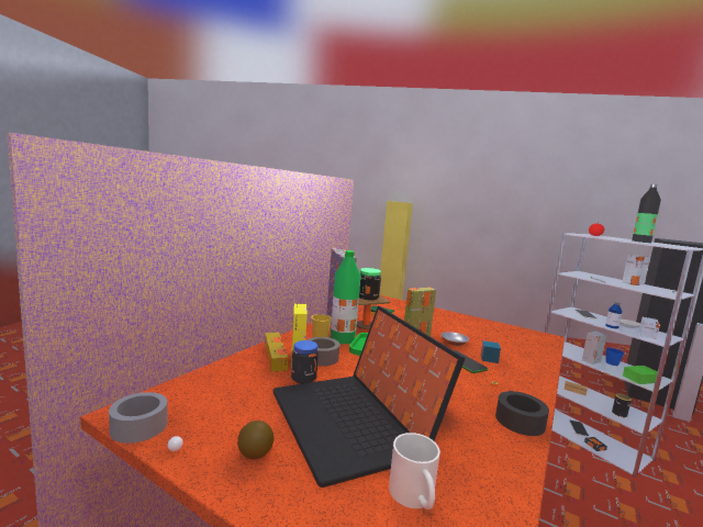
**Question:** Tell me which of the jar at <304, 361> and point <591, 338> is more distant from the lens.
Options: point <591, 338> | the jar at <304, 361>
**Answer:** point <591, 338>

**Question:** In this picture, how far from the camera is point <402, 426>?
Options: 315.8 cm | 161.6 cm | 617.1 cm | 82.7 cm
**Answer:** 82.7 cm

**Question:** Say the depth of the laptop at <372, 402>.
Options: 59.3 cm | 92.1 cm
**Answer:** 92.1 cm

